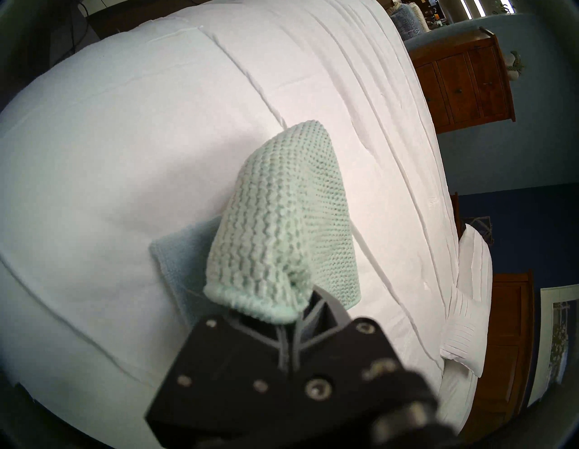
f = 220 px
Operator: depth of the green towel at (281, 225)
Robot: About 8.6cm
Operator: How far is the surface at (116, 396) from me, looking through this camera?
Robot: About 9.2cm
Operator: Need depth of the surface at (108, 348) from the camera.
Robot: About 9.6cm
Operator: How far does the surface at (263, 29) lie from the point of view of this shot?
Robot: About 20.4cm
Operator: Answer this for the image: the surface at (154, 224) closer to the camera than the surface at (411, 400)?
Robot: No
